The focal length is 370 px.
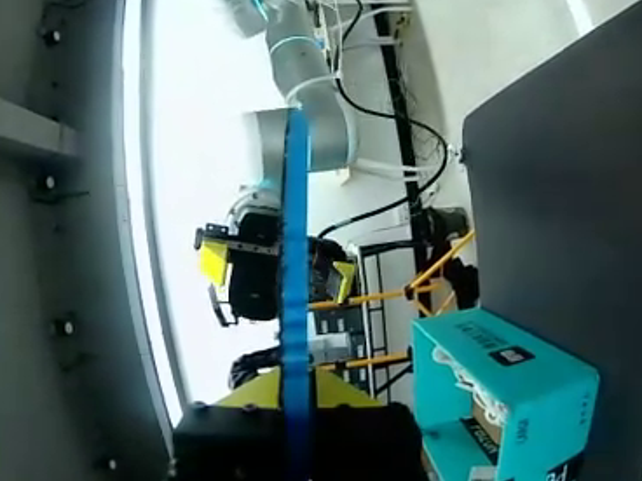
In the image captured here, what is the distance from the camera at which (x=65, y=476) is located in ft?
7.18

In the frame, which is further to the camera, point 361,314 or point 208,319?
point 208,319

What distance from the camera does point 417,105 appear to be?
2.92m

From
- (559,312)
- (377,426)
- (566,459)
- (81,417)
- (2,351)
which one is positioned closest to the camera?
(377,426)

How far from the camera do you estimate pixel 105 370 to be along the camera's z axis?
3005 mm

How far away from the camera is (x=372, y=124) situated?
323.2 cm

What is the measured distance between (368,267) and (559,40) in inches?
94.20

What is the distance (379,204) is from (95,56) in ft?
10.60

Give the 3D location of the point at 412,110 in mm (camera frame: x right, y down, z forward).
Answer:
(829, -1151, 3069)

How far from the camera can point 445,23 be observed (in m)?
2.04

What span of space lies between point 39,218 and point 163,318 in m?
1.55

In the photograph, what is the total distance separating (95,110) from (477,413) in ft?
12.25

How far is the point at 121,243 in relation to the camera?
2845mm

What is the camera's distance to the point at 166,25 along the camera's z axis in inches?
122.21

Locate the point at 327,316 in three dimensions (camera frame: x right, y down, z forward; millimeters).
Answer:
(53, 600, 2877)

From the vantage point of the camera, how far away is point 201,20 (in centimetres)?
312.1

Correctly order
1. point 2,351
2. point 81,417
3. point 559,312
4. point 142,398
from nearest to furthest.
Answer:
point 559,312, point 2,351, point 81,417, point 142,398

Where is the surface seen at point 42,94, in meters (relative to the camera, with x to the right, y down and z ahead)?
(-2.595, -1.391, 2.527)

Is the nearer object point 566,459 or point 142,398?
point 566,459

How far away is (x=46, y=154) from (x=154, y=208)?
118.0 cm

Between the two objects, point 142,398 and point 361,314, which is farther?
point 142,398

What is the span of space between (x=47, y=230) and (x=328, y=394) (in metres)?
3.58

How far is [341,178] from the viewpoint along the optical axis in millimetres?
2979
